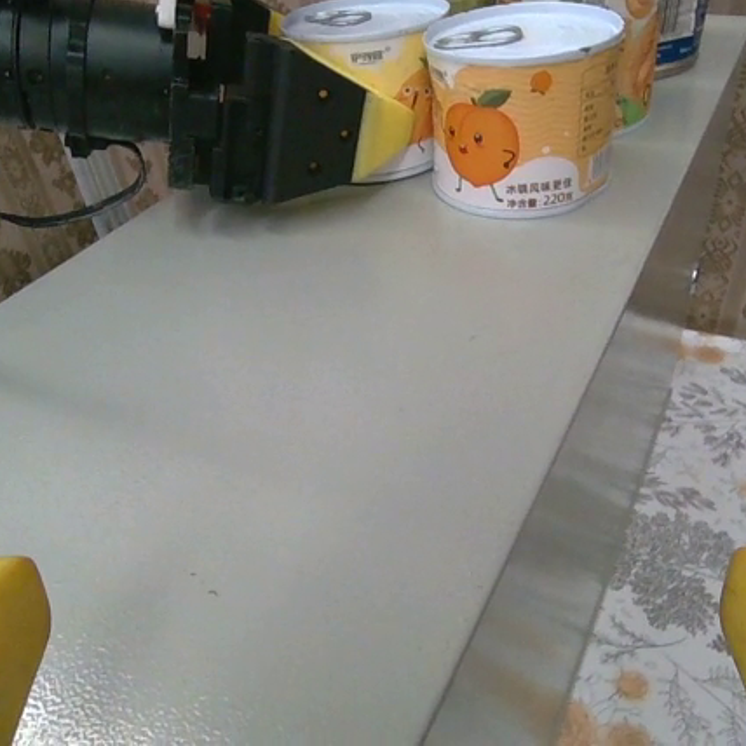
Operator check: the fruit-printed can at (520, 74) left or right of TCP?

Right.

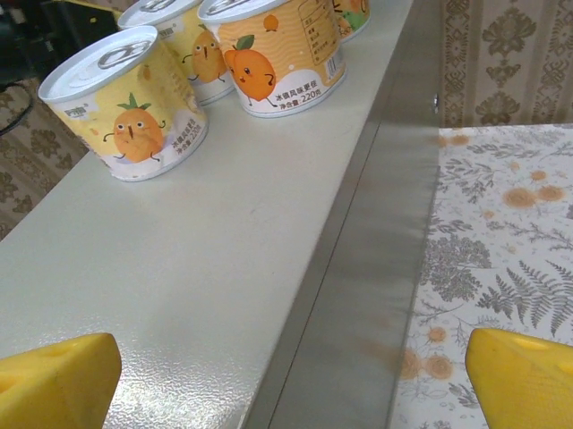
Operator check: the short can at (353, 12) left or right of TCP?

Right.

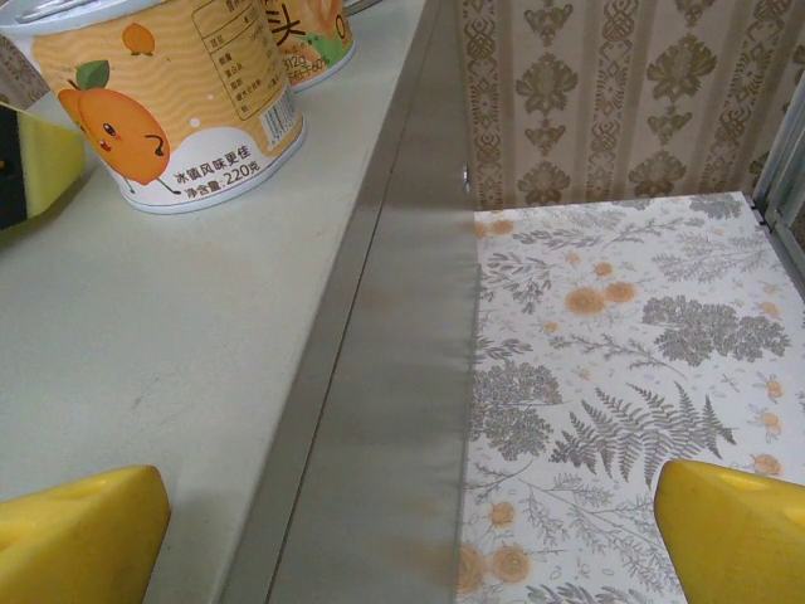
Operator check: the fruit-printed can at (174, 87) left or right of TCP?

Left.

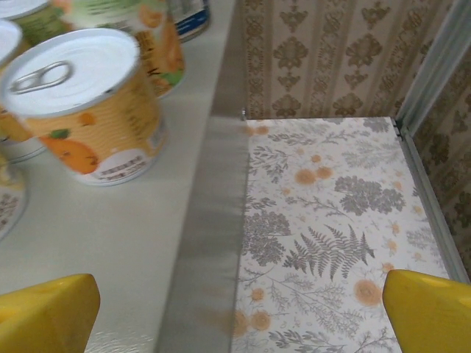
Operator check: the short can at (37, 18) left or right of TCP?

Left.

